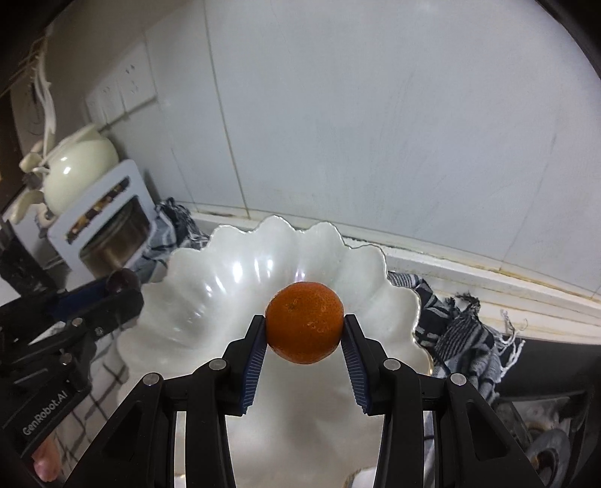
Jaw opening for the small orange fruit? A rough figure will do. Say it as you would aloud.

Four centimetres.

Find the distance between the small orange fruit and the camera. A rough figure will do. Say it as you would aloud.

Eleven centimetres.

